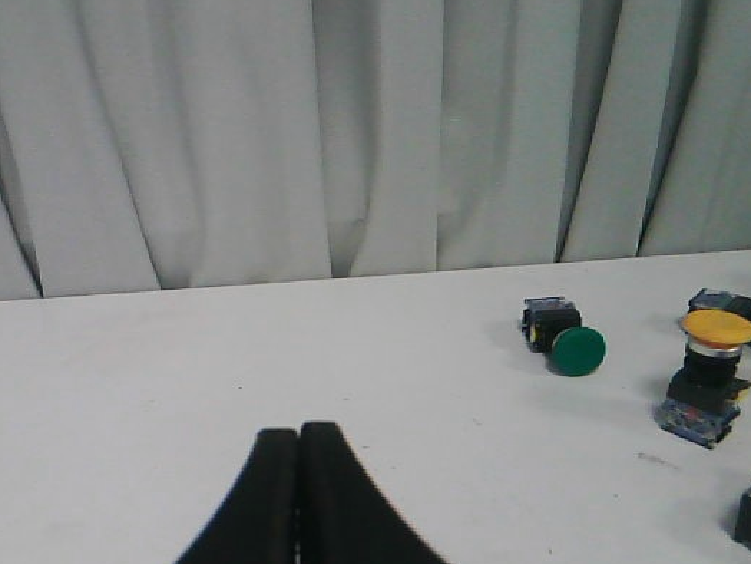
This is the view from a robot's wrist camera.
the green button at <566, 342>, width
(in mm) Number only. 38
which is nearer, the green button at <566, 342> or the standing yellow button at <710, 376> standing yellow button
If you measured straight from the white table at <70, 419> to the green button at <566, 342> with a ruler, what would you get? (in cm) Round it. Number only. 37
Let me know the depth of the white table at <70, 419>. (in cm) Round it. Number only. 53
